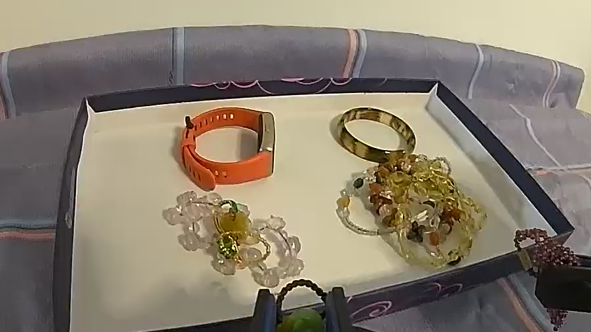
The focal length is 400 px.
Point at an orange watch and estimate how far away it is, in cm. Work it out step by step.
Position in the image: (204, 171)
Edges: (179, 157), (275, 135)
Size in pixels = √((275 - 179)² + (157 - 135)²) = 98 px
Real size ≈ 6.1 cm
Distance from the camera = focal length · real size / size in pixels = 400 · 6.1 / 98 = 24.9 cm
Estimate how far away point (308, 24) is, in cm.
36.3
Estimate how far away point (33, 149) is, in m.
0.244
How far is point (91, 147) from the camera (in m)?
0.250
